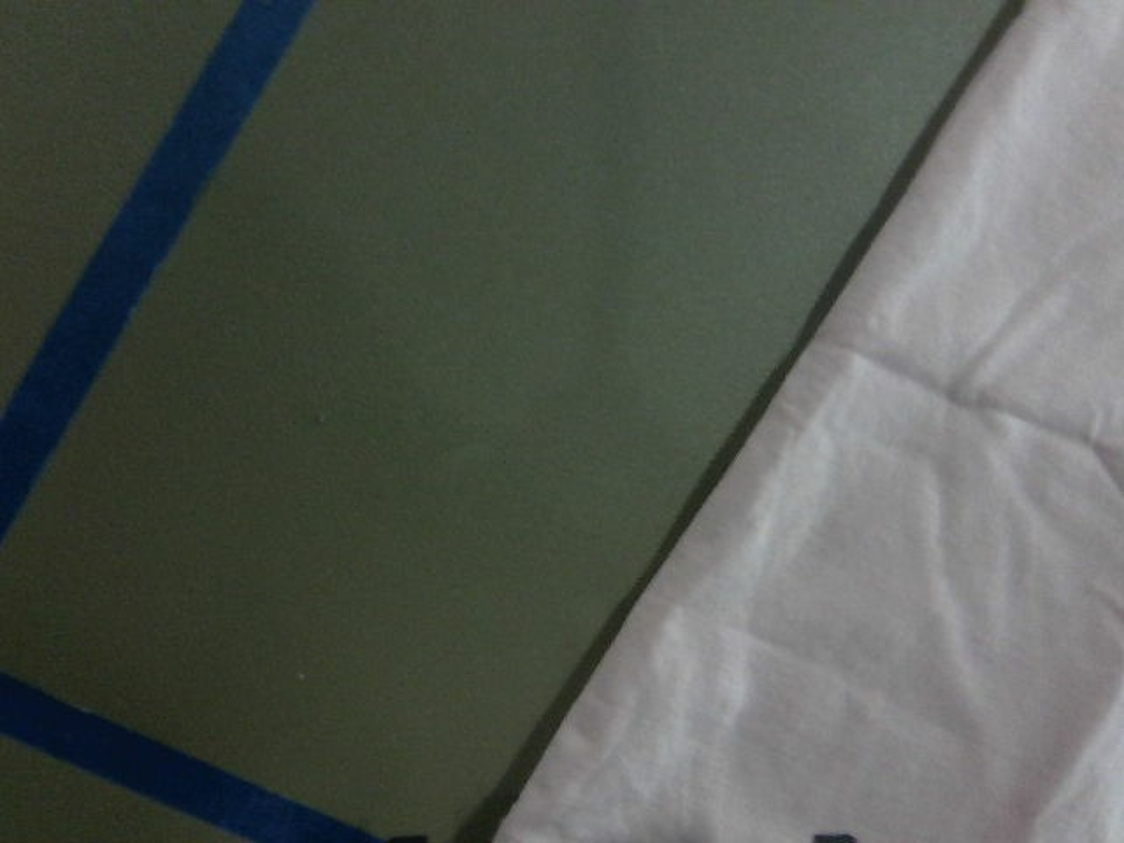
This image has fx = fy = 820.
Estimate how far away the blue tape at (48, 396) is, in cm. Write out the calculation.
Real span ≈ 1.0 cm
Edges: (103, 240), (155, 270)
Span in pixels = √((155 − 103)² + (270 − 240)²) = 60 px
Distance = focal length × real span ÷ span in pixels = 820 × 1.0 ÷ 60 = 13.7 cm
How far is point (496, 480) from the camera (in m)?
0.157
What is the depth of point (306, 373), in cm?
15.0
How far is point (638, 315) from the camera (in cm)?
15.9
